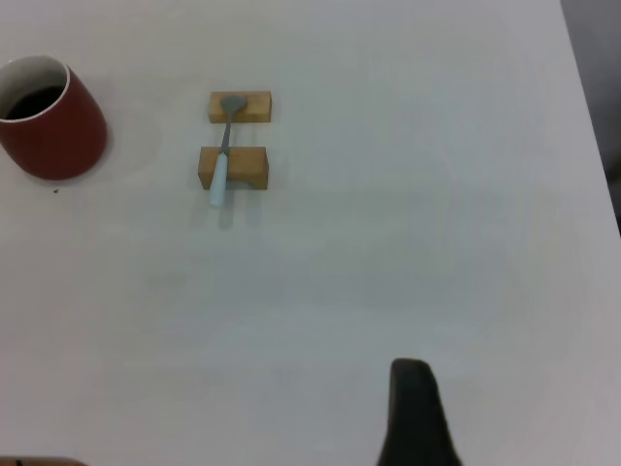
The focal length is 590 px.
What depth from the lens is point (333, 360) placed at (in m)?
0.472

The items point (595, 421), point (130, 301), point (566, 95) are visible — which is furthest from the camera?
point (566, 95)

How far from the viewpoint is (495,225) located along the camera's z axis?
0.522 m

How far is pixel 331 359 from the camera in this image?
47.3 cm

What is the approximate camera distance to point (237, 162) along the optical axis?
21.03 inches

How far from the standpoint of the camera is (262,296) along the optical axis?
1.646 feet

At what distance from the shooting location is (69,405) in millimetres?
467

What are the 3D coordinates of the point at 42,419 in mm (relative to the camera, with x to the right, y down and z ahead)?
(-204, 141, 462)

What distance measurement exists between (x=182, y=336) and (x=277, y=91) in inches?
10.64

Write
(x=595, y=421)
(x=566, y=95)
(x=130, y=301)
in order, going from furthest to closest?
1. (x=566, y=95)
2. (x=130, y=301)
3. (x=595, y=421)

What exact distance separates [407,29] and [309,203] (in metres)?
0.239

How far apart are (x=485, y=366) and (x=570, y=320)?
8.0 cm

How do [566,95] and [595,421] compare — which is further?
[566,95]

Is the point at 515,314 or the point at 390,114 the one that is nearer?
the point at 515,314

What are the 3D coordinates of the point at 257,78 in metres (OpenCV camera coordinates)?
(-0.050, -0.167, 0.617)

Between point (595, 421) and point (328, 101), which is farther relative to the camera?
point (328, 101)

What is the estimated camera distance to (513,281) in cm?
49.7

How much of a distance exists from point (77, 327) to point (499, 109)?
1.438 feet

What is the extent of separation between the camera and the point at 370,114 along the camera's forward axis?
1.928 feet

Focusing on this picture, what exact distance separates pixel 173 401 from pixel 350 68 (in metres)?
0.372

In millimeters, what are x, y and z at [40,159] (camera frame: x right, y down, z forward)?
(-238, -70, 536)

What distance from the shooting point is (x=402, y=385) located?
11.1 centimetres

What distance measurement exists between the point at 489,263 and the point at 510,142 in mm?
132
